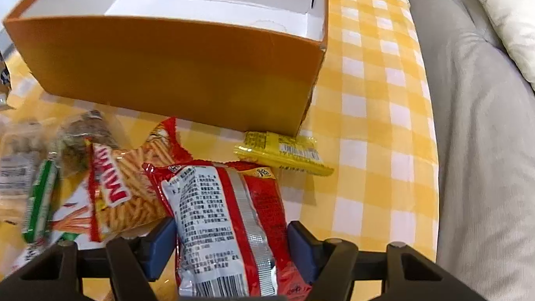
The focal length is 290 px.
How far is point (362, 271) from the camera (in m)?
0.085
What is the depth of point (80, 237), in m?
0.211
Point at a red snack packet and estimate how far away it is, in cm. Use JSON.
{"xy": [225, 228], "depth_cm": 12.7}
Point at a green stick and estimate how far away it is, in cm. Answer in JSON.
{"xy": [40, 201], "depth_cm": 20.6}
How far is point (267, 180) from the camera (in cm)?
15.7
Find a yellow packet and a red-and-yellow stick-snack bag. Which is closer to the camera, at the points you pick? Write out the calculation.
Yellow packet: pixel (282, 152), depth ~ 23.2 cm
Red-and-yellow stick-snack bag: pixel (128, 182), depth ~ 19.9 cm
Compare the depths: 19.9 < 23.2
Closer to the camera: red-and-yellow stick-snack bag
